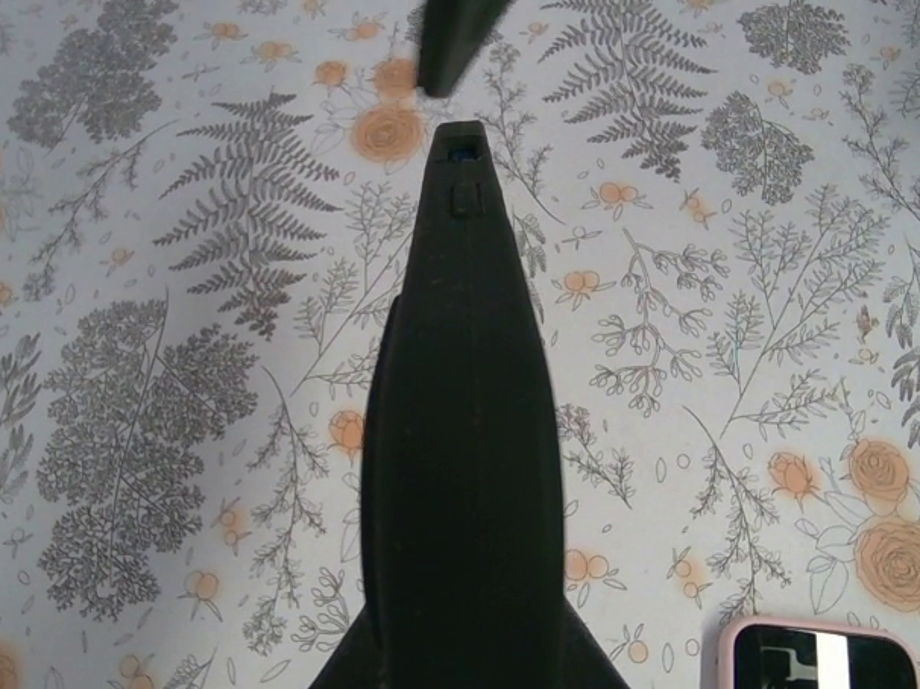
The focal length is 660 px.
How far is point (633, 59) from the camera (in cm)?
38.5
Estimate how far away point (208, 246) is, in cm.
35.0
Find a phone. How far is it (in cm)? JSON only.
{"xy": [812, 674], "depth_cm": 25.7}
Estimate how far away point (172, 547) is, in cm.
29.5
